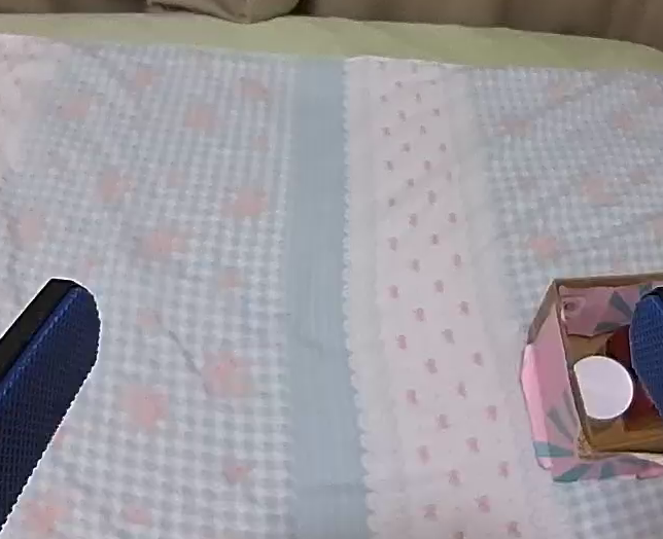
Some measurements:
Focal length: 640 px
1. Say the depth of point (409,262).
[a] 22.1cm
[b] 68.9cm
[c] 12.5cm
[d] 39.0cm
b
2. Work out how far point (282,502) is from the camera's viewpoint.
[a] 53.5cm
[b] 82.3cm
a
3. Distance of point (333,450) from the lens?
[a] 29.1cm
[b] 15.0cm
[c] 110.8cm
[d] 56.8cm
d
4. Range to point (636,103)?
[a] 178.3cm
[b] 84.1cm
b
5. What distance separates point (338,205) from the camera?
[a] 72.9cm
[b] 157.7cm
a
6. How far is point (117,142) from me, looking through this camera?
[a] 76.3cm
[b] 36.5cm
a
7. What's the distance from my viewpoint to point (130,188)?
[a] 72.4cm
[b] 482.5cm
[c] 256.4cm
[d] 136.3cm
a
